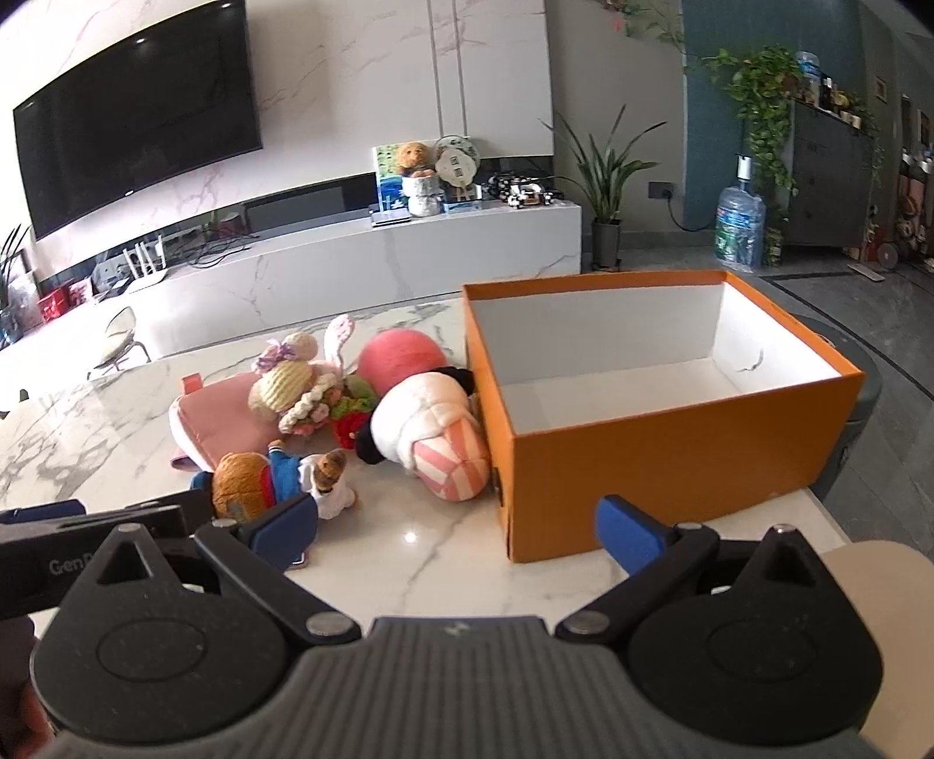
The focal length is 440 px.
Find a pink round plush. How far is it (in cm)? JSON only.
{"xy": [397, 354], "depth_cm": 36.6}
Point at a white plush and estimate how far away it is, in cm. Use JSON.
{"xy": [429, 401], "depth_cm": 32.2}
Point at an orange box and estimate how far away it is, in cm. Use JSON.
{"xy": [672, 391], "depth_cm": 40.9}
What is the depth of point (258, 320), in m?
1.547
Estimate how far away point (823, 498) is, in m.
0.295
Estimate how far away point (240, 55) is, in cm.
106.8
